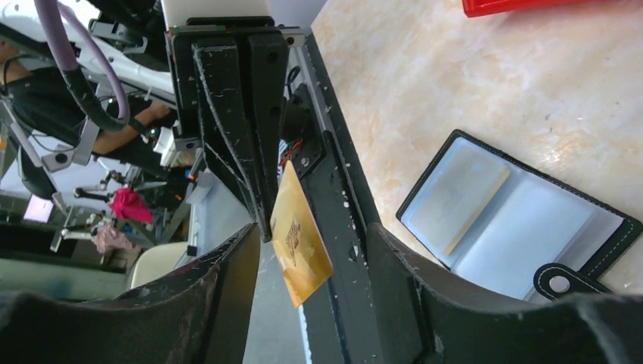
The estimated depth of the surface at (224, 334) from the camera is 9.3 cm.
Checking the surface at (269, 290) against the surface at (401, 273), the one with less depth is the surface at (401, 273).
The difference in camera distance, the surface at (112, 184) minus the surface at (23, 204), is -44.0 cm.
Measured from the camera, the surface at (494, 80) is 29.3 cm away.
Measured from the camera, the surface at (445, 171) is 29.7 cm away.
